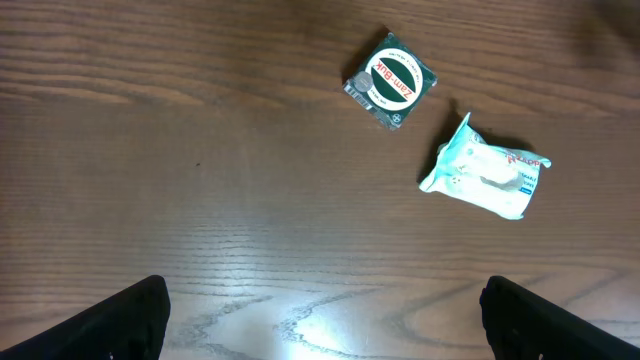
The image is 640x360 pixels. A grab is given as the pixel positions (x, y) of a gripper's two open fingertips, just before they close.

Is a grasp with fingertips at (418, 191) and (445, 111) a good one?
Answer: No

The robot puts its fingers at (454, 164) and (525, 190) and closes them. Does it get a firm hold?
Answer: No

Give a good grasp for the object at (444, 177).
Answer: [[459, 211], [492, 136]]

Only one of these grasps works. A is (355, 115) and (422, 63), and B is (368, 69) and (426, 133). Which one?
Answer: A

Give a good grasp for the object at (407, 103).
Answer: [[354, 54], [416, 115]]

